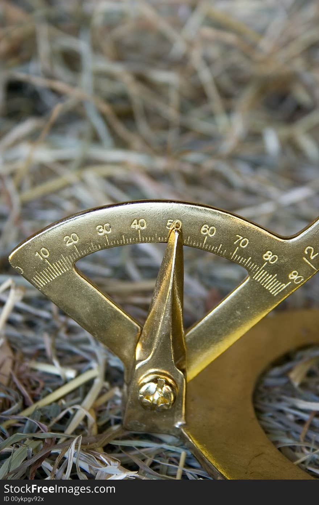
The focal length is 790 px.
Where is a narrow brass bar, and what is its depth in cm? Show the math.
Position in the image: (161, 353)
Edges: (152, 430), (175, 229)
Size in pixels = √((175 − 152)² + (430 − 229)²) = 202 px
True size ≈ 2.8 cm
Distance = focal length × true size ÷ size in pixels = 790 × 2.8 ÷ 202 = 11.0 cm
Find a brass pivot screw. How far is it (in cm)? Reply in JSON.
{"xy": [157, 394], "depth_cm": 11.0}
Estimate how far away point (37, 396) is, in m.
0.122
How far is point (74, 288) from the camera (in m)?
0.111
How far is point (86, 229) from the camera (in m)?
0.107
